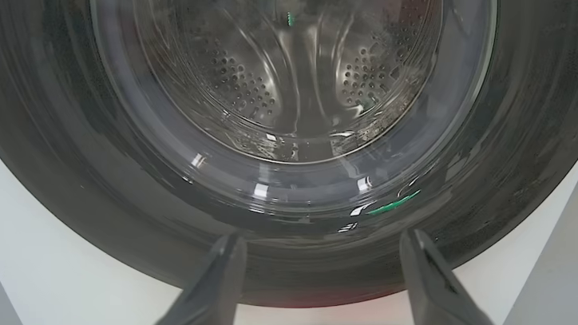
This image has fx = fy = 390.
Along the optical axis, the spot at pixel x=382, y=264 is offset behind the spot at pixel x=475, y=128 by 51 mm.
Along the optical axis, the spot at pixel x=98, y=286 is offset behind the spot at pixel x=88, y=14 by 126 mm.
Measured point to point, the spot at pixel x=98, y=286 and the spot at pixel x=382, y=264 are 286 mm apart.
